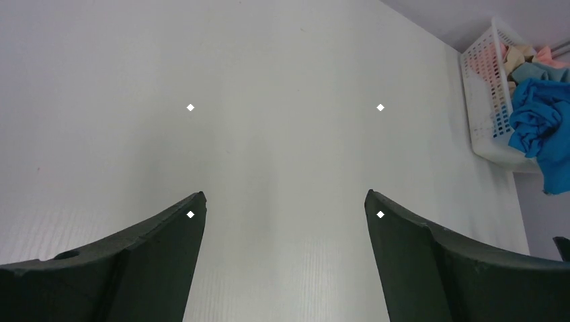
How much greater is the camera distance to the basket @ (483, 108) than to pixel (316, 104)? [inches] The gap is 7.5 inches.
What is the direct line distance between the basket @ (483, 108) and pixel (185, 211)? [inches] They're about 27.8 inches apart.
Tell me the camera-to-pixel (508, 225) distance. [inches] It's 25.8 inches away.
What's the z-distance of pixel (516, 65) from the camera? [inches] 24.5 inches.
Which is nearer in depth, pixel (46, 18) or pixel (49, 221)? Pixel (49, 221) is nearer.
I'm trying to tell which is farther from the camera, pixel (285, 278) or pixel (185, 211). It would be pixel (285, 278).
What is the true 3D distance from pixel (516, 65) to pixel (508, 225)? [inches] Around 14.0 inches.
